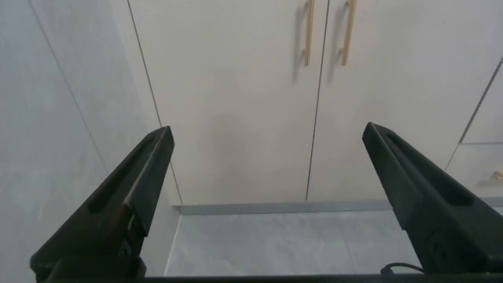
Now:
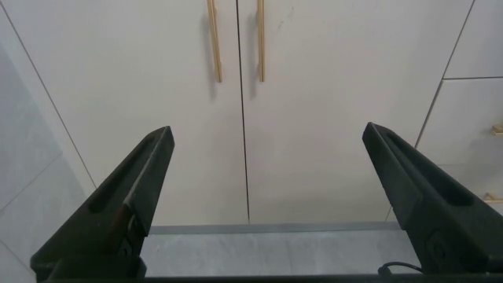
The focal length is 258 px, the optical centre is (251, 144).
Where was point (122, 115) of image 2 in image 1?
[209, 96]
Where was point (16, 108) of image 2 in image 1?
[123, 89]
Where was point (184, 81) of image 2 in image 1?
[272, 65]
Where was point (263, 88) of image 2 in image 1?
[340, 73]
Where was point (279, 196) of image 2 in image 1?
[336, 174]
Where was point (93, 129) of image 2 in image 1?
[180, 110]
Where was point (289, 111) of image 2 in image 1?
[359, 93]
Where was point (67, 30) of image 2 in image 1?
[177, 18]
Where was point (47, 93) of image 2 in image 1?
[145, 77]
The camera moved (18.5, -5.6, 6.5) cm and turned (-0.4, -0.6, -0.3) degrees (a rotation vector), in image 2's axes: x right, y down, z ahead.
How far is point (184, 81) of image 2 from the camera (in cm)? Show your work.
Match in image 1: (272, 65)
Lens distortion: small
With the camera's turn undone = (272, 65) rotated by (0.4, 0.6, 0.3) degrees = (275, 63)
Disparity in x = 275 − 184 = 91 px
Pixels from centre = 275 − 251 = 24 px
Depth = (focal length × move right − pixels from centre × move ahead) ÷ disparity = (258 × 18.5 − 24 × 6.5) ÷ 91 = (4773 − 156) ÷ 91 = 4617 ÷ 91 = 50.7 cm
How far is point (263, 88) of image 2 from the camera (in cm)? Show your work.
Match in image 1: (340, 73)
Lens distortion: small
With the camera's turn undone = (340, 73) rotated by (0.4, 0.6, 0.3) degrees = (344, 71)
Disparity in x = 344 − 263 = 81 px
Pixels from centre = 344 − 251 = 93 px
Depth = (focal length × move right − pixels from centre × move ahead) ÷ disparity = (258 × 18.5 − 93 × 6.5) ÷ 81 = (4773 − 604.5) ÷ 81 = 4168.5 ÷ 81 = 51.5 cm
